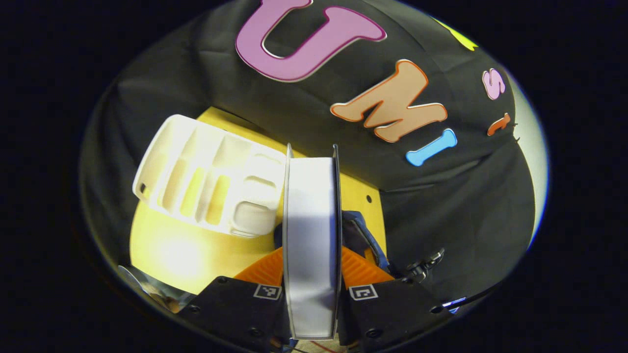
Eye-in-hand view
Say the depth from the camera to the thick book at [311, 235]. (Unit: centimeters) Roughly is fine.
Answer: 10
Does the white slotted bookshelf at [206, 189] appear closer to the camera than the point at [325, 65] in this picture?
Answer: no
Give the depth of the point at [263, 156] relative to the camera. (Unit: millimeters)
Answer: 373
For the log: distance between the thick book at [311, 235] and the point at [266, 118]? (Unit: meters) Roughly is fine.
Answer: 0.49
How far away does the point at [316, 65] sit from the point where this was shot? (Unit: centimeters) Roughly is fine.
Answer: 26
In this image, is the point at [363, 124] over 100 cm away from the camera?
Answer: no
